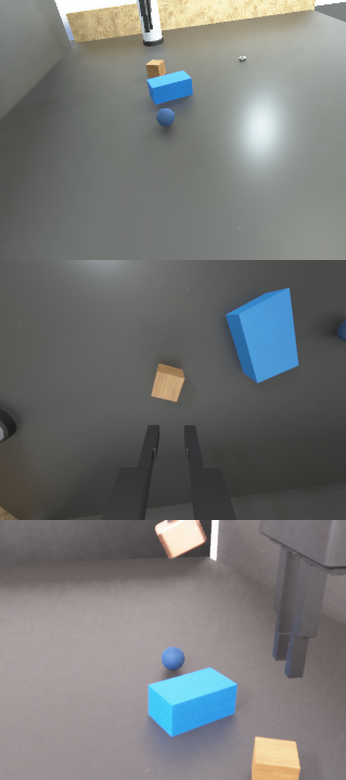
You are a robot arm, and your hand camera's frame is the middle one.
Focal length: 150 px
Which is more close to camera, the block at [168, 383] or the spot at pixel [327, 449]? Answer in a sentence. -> The block at [168, 383] is nearer the lens.
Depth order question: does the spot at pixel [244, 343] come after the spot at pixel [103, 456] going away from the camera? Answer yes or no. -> No.
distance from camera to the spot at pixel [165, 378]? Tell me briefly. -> Estimated at 21.7 cm.
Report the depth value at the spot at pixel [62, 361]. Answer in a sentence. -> Its depth is about 24.3 cm.
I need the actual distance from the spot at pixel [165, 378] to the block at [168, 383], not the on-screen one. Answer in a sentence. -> The distance is about 0.8 cm.
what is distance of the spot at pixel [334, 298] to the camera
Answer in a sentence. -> The depth is 21.3 cm.
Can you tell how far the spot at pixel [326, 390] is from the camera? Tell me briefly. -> Somewhere near 28.3 cm.
